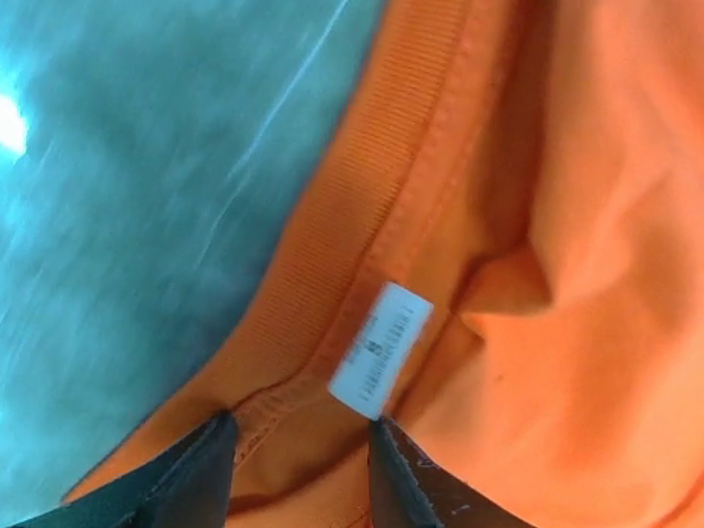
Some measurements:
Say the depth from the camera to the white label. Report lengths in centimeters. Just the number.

13.5

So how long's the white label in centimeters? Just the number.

3.1

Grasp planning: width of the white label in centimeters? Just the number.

1.2

